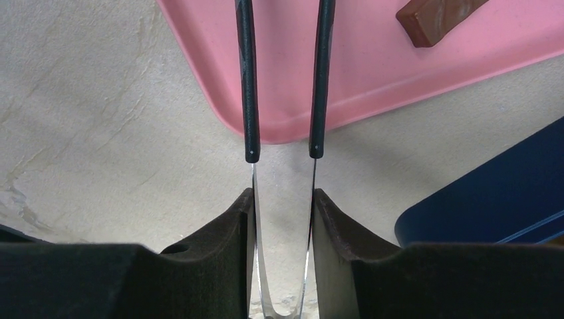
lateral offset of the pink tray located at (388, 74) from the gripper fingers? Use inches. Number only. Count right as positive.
+2.1
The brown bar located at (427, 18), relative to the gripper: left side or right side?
right
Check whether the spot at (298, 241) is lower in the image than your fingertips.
yes
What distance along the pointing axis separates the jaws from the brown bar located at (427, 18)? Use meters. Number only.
0.047
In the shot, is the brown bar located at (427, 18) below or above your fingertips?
above
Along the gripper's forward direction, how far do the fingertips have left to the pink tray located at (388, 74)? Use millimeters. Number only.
49
